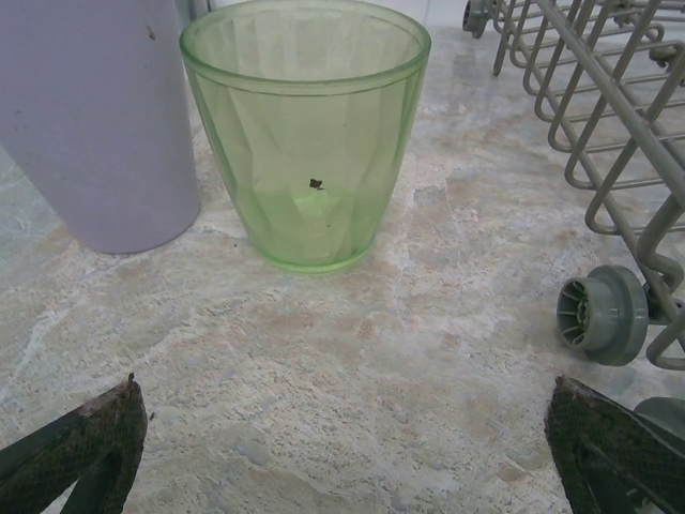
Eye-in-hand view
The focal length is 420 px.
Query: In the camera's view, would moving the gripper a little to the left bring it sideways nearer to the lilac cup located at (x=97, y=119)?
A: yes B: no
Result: A: yes
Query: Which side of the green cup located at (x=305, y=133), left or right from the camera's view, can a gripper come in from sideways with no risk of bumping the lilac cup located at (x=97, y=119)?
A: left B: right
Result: B: right
